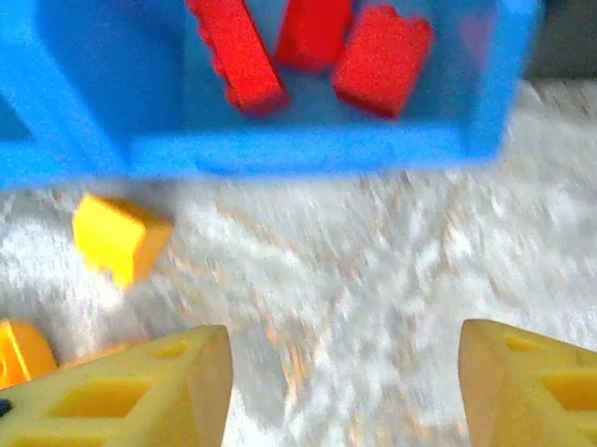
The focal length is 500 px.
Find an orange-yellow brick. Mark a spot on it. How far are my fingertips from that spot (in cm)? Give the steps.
Where the fingertips would meet: pixel (346, 347), depth ≈ 9.3 cm
Orange-yellow brick: pixel (121, 239), depth ≈ 21.4 cm
Ahead = object depth - fingertip depth = 21.4 - 9.3 = 12.1 cm
Right of the fingertips ≈ -9.5 cm
Down from the fingertips ≈ 0.0 cm
Total distance = √(ahead² + right² + down²) = √(12.1² + (-9.5)² + 0.0²) = 15.4 cm
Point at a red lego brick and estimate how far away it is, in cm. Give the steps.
Position in the image: (378, 72)
Edges: (360, 108), (403, 18)
Apparent span = √((403 - 360)² + (108 - 18)²) = 100 px
Physical span ≈ 4.3 cm
Depth = focal length · physical span / apparent span = 500 · 4.3 / 100 = 21.5 cm
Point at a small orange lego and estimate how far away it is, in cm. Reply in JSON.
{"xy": [7, 355], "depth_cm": 22.0}
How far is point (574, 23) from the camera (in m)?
0.160
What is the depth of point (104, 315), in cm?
24.1
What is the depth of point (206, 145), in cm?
19.1
